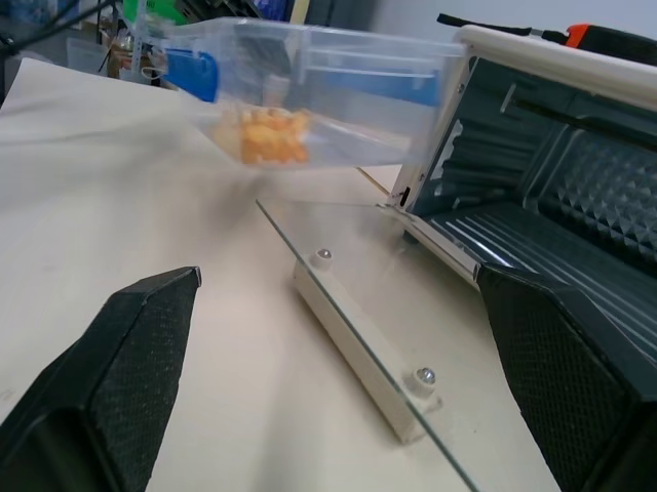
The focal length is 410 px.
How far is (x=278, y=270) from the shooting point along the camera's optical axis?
29.0 centimetres

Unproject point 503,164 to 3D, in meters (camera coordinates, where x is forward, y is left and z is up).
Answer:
(0.411, -0.184, 0.083)

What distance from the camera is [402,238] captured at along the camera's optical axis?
39.0 centimetres

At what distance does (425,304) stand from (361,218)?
138 millimetres

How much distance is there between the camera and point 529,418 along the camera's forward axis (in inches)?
3.02

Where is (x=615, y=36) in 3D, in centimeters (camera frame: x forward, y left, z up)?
(28.2, -20.6, 14.7)

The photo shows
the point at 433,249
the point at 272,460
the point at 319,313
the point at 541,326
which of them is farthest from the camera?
the point at 433,249

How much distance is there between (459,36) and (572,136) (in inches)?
7.63

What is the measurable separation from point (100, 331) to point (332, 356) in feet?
0.580

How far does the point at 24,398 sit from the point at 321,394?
164mm

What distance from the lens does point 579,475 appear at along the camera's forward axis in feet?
0.209

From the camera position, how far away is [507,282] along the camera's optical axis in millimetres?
87

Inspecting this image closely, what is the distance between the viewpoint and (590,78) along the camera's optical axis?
252mm

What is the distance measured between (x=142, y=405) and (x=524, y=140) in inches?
17.15

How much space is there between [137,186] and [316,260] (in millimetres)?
193

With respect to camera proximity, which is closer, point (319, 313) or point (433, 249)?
point (319, 313)

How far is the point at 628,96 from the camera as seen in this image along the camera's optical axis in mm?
241

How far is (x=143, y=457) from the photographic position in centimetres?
6.8

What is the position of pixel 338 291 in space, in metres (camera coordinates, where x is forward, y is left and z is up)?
(0.240, -0.009, -0.027)

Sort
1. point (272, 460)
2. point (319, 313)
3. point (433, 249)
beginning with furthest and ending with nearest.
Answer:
point (433, 249) → point (319, 313) → point (272, 460)

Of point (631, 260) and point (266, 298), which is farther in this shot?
point (631, 260)

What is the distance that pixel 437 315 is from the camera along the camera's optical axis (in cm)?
29.0

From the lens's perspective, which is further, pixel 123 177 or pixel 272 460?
pixel 123 177
